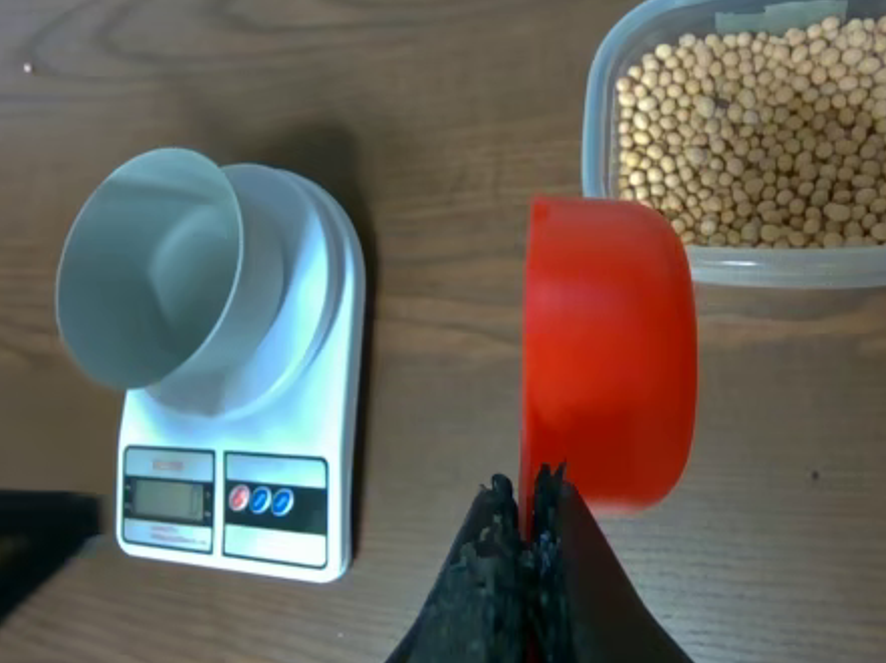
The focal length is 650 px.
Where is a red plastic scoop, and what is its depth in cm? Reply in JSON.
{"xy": [609, 326], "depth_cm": 10.6}
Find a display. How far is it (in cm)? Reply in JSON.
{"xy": [167, 499], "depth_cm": 36.2}
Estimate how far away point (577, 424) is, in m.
0.105
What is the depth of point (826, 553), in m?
0.265
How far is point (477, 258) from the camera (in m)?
0.345
